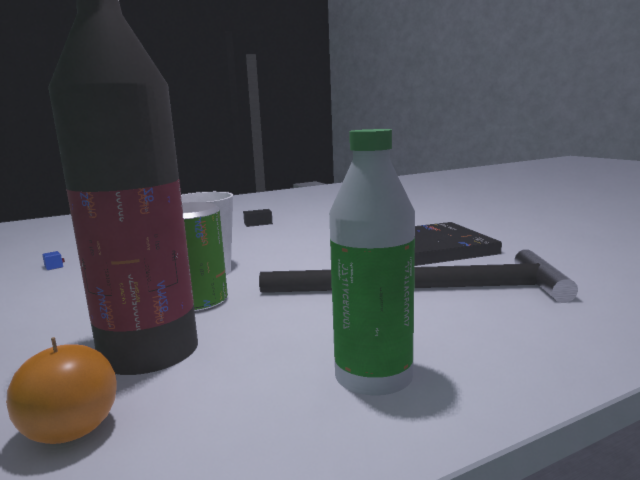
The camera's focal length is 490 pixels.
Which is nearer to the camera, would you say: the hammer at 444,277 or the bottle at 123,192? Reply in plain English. The closer one is the bottle.
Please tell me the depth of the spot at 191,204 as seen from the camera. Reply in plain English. That's 545 mm.
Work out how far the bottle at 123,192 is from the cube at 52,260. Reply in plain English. About 407 mm, straight-line.
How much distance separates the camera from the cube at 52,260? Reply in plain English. The depth is 694 mm.
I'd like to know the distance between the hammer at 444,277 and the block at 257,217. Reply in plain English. Just about 444 mm.
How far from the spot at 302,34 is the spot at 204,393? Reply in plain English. Around 3985 mm, point to point.
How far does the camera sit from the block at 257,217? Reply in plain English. Depth: 905 mm.
